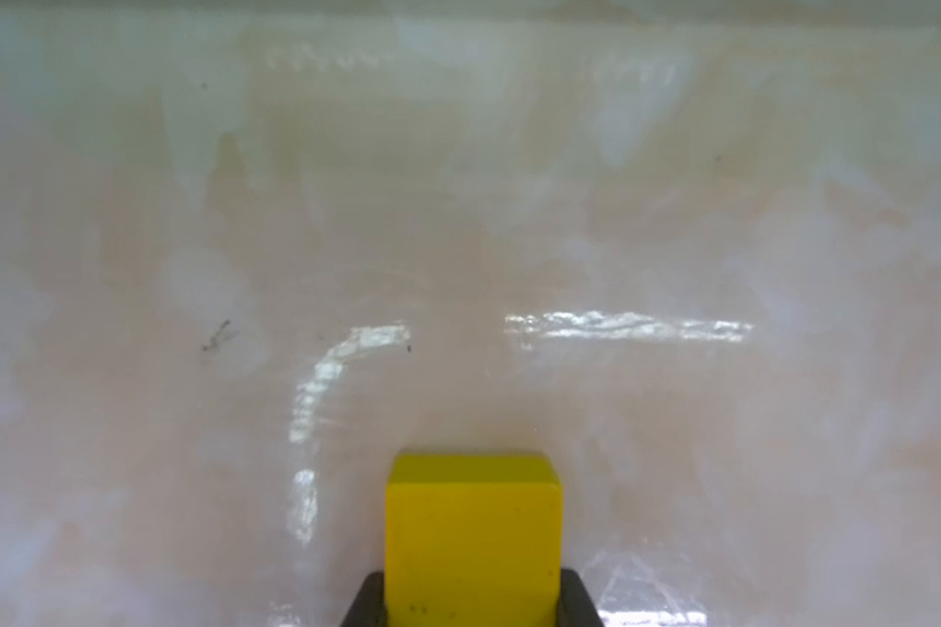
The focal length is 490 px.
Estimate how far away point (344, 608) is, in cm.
9.8
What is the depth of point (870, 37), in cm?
9.2
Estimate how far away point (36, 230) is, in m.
0.093
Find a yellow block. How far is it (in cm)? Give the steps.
Location: (470, 509)
Edge pixels: (386, 609), (554, 610)
Size in the image = √((554 − 386)² + (610 − 609)²) = 168 px
Actual size ≈ 2.8 cm
Distance from the camera = focal length × actual size ÷ size in the image = 490 × 2.8 ÷ 168 = 8.2 cm
